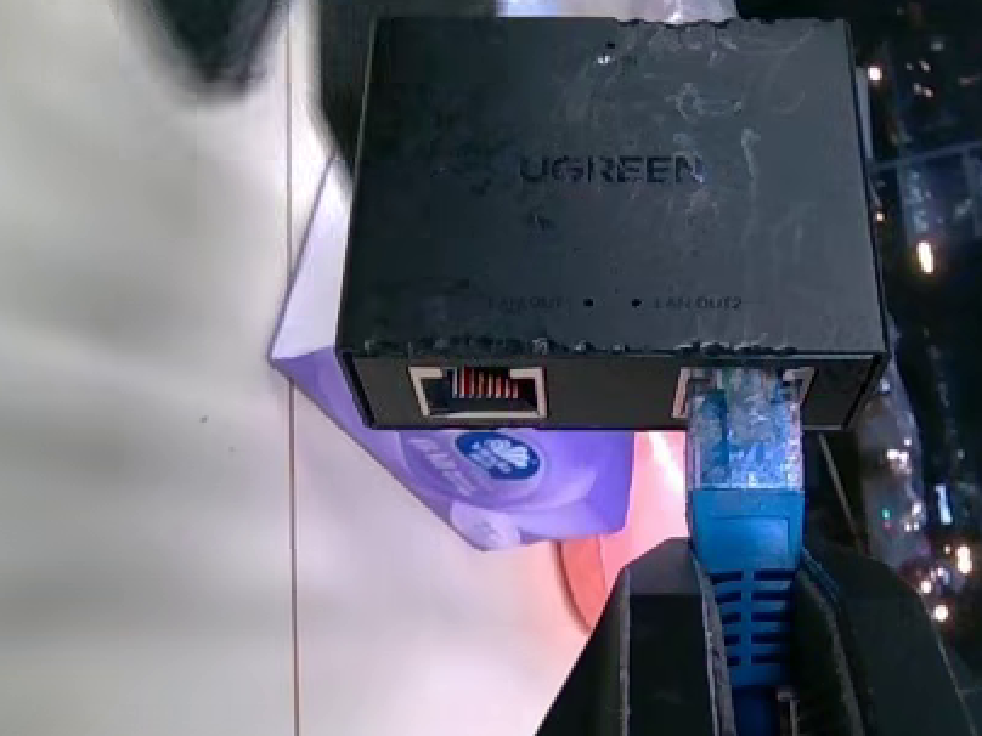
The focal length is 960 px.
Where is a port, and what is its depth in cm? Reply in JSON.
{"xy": [475, 389], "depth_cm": 9.8}
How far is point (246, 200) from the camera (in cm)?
31.2
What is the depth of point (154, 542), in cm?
25.0
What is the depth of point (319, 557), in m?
0.320
